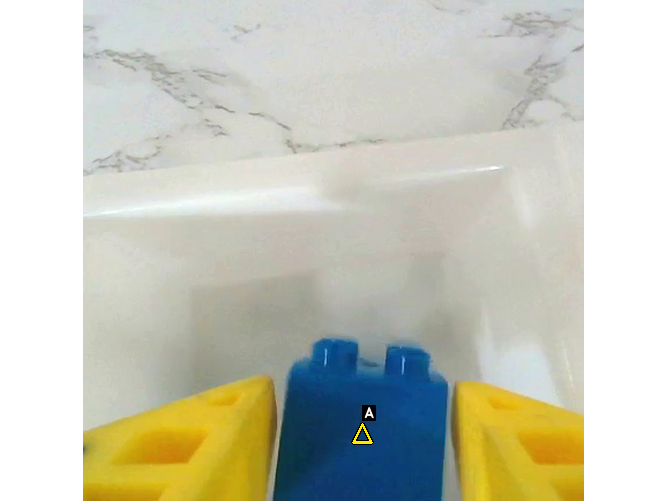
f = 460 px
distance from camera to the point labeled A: 89 millimeters
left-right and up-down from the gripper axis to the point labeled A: left 0 millimeters, down 2 millimeters
